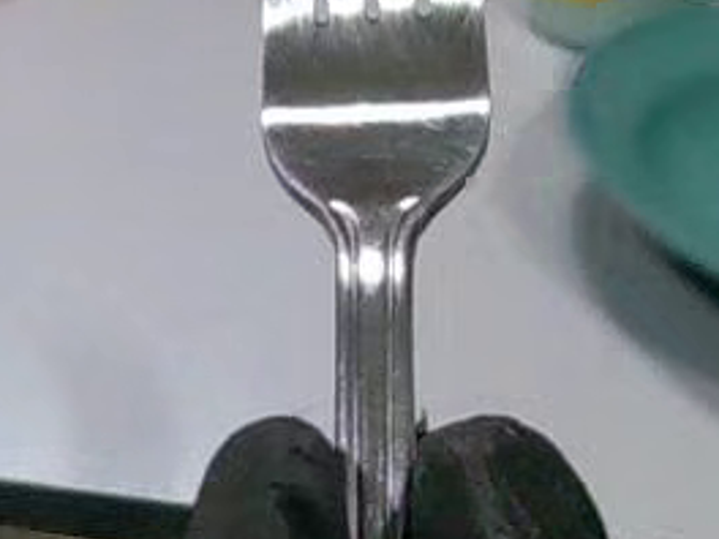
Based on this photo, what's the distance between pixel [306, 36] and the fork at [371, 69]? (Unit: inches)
0.3
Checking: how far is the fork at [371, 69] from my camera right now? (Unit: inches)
4.9
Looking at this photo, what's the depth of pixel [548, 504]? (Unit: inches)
3.1
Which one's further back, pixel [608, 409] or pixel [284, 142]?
pixel [608, 409]
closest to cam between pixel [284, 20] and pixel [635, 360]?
pixel [284, 20]
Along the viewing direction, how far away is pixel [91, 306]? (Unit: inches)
12.6
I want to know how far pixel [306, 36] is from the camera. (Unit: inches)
5.0
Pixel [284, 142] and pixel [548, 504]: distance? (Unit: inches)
2.2
